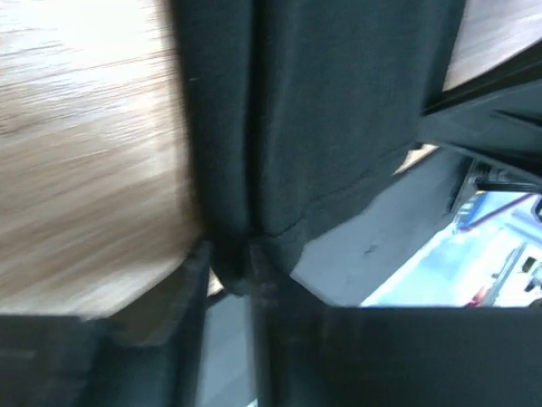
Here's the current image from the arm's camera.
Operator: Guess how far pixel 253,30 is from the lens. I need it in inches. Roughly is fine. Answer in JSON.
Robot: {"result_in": 4}
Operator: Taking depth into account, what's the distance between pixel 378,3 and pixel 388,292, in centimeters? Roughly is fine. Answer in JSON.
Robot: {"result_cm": 28}
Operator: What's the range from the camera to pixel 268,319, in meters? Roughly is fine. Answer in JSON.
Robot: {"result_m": 0.08}
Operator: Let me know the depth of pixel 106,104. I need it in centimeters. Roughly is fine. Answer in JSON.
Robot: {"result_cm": 9}
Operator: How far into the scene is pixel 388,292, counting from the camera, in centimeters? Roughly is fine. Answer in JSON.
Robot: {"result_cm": 38}
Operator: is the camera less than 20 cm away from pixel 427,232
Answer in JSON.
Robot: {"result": false}
